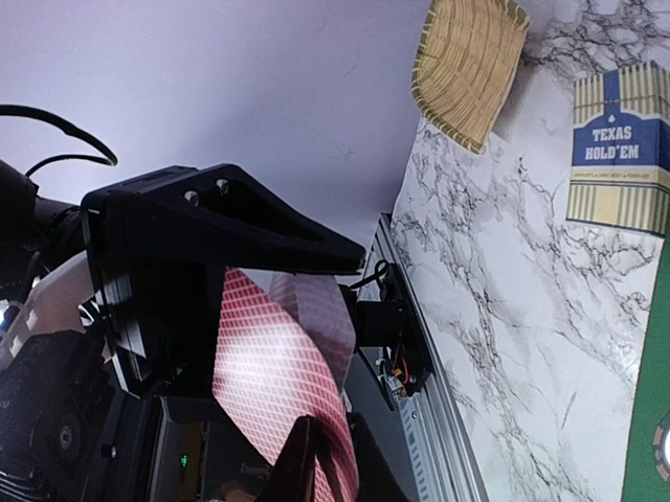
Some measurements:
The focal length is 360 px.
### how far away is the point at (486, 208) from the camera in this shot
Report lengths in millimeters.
About 309 millimeters.

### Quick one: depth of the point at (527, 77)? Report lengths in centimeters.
About 24.5 centimeters.

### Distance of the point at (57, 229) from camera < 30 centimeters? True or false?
True.

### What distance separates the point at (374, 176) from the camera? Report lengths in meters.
About 0.591 meters.

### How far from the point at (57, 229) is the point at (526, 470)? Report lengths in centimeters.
About 33.5 centimeters.

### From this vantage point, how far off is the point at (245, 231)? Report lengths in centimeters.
About 11.2 centimeters.

